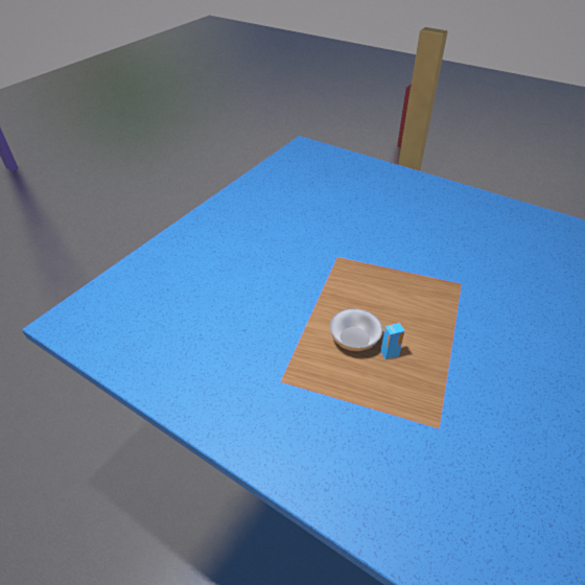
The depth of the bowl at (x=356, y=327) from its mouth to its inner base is 1.2 inches.
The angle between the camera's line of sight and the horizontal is 44 deg.
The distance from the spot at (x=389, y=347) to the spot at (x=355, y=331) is 3.5 inches.
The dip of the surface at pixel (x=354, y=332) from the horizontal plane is 1 deg.
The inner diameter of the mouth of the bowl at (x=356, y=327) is 3.7 inches.
